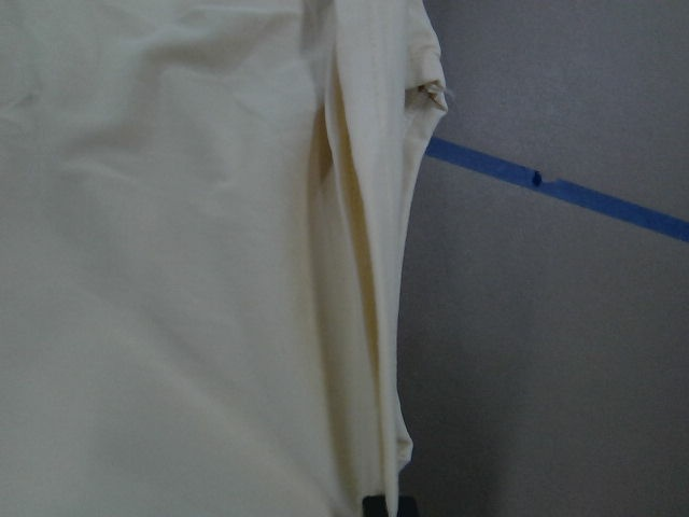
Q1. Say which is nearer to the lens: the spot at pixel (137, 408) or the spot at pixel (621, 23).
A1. the spot at pixel (137, 408)

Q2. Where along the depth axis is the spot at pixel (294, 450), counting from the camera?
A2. 19.0cm

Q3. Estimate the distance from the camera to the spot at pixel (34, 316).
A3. 19.4cm

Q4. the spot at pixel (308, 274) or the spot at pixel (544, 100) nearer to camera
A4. the spot at pixel (308, 274)

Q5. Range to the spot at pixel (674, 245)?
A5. 23.7cm

